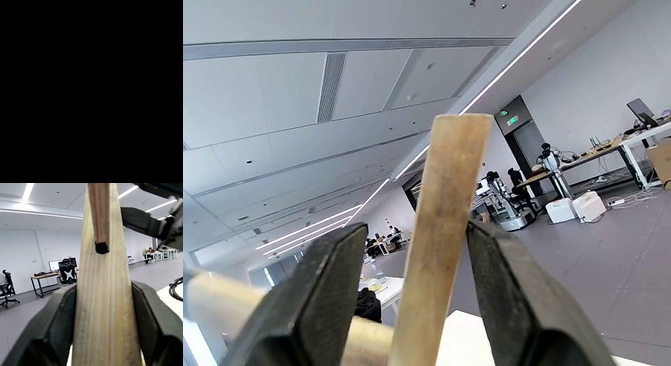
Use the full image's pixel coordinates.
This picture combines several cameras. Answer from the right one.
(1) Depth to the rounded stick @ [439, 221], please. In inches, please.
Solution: 3.7
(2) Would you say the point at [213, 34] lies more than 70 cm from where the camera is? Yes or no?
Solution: yes
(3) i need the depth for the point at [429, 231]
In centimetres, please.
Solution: 9.5
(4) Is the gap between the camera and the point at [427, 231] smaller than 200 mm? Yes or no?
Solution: yes
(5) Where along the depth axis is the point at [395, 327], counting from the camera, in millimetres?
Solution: 104
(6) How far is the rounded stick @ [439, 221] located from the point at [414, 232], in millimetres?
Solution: 12
